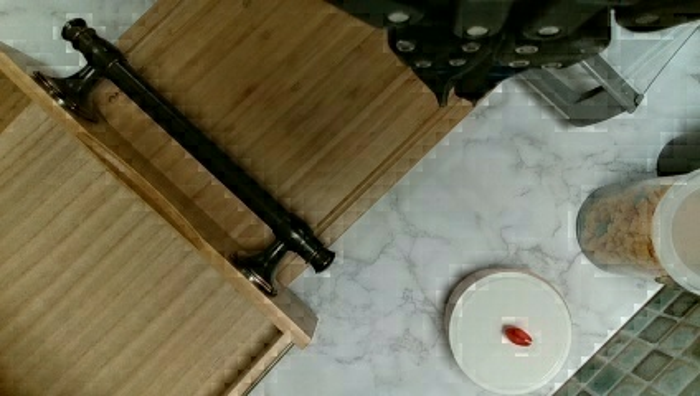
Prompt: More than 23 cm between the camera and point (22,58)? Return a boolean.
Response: true

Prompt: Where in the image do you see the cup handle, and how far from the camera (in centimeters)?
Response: I can't tell, because I don't see any cup handle.

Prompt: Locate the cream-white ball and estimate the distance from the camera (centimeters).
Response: I don't see the cream-white ball anywhere in the frame.

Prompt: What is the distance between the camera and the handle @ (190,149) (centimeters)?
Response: 44.4 cm

